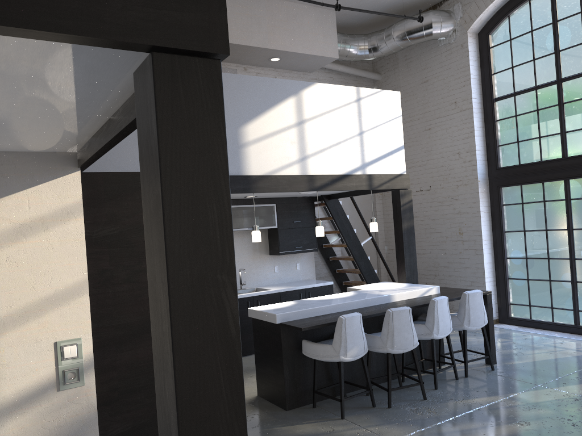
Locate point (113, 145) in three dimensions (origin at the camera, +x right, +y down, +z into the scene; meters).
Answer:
(-0.75, -0.34, 2.13)

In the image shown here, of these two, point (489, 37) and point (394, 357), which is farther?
point (489, 37)

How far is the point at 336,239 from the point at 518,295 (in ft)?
10.5

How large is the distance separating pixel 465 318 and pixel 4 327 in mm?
4591

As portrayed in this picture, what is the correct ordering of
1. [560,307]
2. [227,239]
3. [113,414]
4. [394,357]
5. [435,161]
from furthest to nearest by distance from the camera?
[435,161] → [560,307] → [394,357] → [113,414] → [227,239]

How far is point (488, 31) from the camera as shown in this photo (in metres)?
8.05

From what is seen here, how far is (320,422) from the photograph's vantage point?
15.1ft

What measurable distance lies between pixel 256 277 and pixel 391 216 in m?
3.24

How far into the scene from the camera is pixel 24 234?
2.56 metres

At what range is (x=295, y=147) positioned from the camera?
580cm

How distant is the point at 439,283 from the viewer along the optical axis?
8.89 metres

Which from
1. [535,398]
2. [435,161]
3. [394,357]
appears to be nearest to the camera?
[535,398]

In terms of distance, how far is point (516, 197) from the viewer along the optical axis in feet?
25.8

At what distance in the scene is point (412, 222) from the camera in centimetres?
671

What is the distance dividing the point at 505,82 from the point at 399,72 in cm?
212

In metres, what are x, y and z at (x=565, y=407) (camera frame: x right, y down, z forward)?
(2.48, 1.64, 4.55)

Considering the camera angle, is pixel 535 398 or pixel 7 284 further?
pixel 535 398

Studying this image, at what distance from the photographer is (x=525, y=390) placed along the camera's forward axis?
5.04m

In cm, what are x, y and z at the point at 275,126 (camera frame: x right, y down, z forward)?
(-17, -112, 568)

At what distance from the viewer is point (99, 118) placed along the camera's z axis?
1.99 metres

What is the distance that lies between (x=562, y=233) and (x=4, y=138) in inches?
285

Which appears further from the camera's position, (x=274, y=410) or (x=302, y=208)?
(x=302, y=208)

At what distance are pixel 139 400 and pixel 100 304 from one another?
605 millimetres
